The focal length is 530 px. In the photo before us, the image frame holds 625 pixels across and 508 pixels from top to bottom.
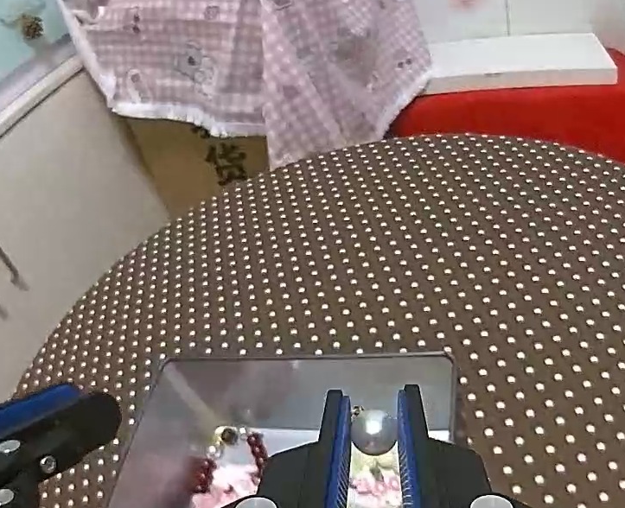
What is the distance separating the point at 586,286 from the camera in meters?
0.298

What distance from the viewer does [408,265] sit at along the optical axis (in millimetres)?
359

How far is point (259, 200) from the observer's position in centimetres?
47.9

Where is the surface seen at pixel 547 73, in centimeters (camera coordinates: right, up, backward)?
(59.6, 47.7, -123.8)

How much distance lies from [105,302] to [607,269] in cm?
38.6

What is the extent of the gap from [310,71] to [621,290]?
2.667 feet

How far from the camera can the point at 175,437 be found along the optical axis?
0.845ft

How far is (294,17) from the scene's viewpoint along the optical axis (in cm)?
92.9

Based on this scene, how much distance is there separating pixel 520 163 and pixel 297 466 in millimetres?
379

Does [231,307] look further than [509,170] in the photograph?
No

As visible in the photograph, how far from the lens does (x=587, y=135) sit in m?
1.251

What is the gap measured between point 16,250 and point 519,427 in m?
0.922

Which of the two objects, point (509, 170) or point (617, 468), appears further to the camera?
point (509, 170)

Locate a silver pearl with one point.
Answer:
[375, 431]

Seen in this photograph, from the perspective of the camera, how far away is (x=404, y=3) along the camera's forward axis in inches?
52.28

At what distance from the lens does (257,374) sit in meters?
0.251

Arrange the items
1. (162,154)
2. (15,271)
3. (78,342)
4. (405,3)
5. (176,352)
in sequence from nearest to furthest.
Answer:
(176,352) < (78,342) < (15,271) < (162,154) < (405,3)

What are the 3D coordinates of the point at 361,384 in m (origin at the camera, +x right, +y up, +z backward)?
(0.022, -0.058, -0.234)
